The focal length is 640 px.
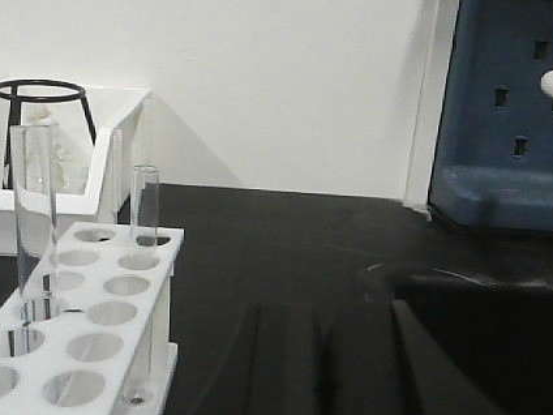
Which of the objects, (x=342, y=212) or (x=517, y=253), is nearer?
(x=517, y=253)

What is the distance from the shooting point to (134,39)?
71.9 cm

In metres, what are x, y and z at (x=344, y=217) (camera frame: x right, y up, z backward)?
(0.076, -0.011, -0.718)

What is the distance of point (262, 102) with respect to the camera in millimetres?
745

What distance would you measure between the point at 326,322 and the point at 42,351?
26.4 centimetres

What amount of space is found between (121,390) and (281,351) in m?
0.195

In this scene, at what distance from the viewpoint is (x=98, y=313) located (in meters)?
0.320

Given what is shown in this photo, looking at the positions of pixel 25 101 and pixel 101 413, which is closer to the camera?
pixel 101 413

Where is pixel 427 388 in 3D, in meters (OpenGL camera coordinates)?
(0.020, -0.024, -0.085)

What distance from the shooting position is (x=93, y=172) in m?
0.548

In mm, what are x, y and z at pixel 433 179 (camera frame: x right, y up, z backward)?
(187, 33, -755)

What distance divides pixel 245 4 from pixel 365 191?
0.262 meters

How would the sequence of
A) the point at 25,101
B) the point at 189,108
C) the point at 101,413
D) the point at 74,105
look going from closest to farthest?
the point at 101,413 < the point at 25,101 < the point at 74,105 < the point at 189,108

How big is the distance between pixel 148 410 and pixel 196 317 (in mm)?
123

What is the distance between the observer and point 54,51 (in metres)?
0.724

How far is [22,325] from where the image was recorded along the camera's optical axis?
30.6cm

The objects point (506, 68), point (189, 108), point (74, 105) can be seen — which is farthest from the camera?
point (189, 108)

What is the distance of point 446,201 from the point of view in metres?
0.713

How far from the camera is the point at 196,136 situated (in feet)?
2.493

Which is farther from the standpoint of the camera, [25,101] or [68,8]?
[68,8]

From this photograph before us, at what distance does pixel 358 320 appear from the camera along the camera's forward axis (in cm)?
10.6

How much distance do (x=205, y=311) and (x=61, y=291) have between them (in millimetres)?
193

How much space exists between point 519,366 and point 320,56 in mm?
390
